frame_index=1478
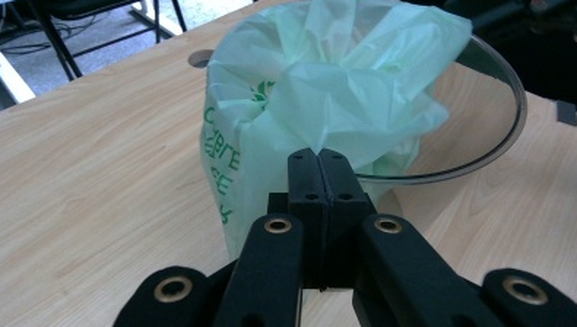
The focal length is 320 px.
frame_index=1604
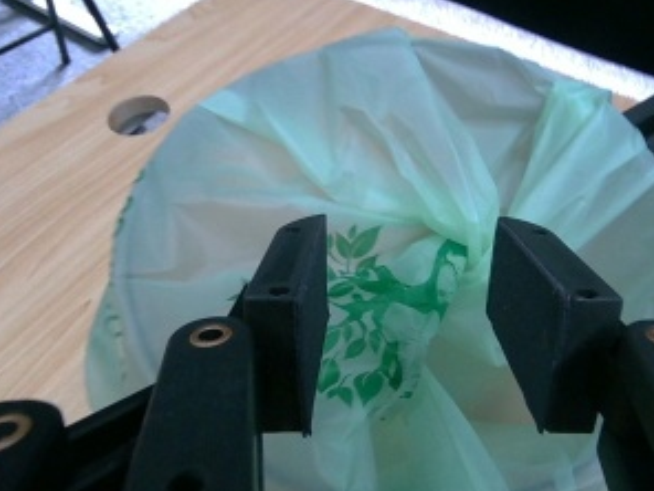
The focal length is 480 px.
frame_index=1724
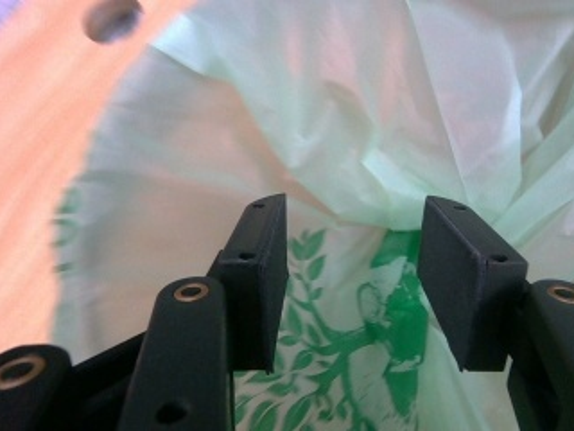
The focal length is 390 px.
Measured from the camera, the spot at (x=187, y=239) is 10.0in away.
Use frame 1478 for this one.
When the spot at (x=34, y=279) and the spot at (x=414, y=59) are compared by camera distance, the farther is the spot at (x=34, y=279).
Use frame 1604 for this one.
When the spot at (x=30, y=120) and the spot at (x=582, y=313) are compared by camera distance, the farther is the spot at (x=30, y=120).
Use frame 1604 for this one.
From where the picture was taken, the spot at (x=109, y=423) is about 2.7in away.
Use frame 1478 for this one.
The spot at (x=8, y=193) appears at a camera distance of 11.8in.
